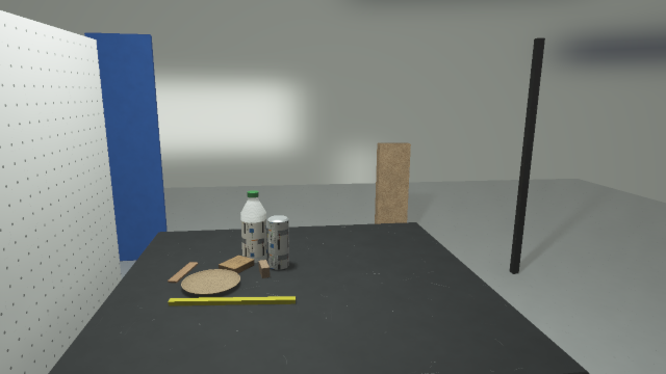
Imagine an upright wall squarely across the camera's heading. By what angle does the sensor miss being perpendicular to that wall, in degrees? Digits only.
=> 77
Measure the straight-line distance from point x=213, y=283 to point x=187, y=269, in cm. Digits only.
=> 11.2
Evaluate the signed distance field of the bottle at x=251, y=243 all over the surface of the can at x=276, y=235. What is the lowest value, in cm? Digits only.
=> 3.6
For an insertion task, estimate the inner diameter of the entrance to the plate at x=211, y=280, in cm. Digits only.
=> 12.9
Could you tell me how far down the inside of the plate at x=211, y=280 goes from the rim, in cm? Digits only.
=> 1.0
